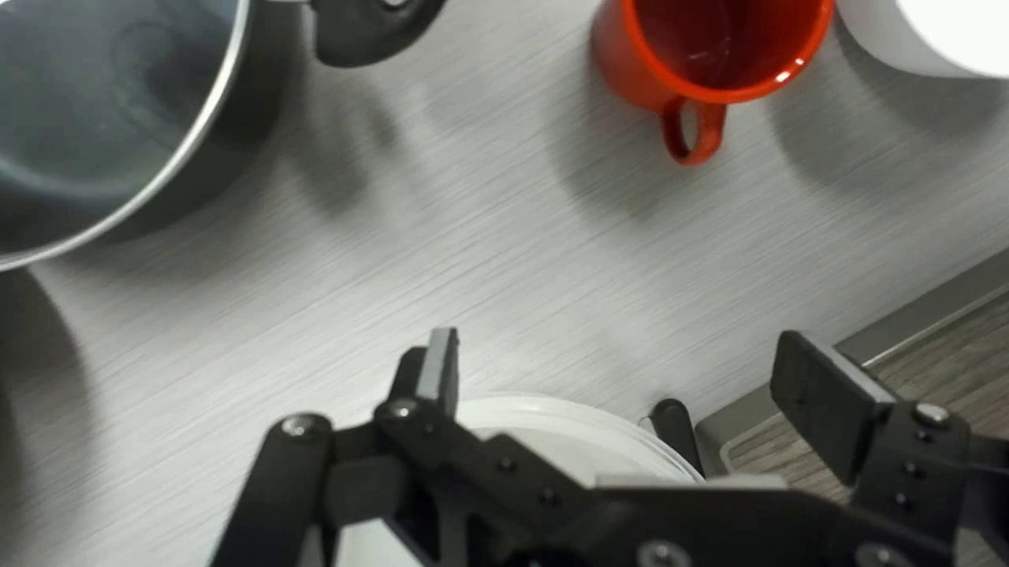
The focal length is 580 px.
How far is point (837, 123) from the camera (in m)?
0.335
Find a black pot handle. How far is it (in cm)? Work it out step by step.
Pixel: (366, 28)
Endpoints: (316, 33), (422, 33)
Apparent span = 422 - 316 = 106 px
Actual span ≈ 4.0 cm
Depth = focal length * actual span / apparent span = 580 * 4.0 / 106 = 21.9 cm
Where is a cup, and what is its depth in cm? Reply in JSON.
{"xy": [709, 53], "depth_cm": 31.8}
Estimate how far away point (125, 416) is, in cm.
33.6
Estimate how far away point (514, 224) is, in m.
0.334
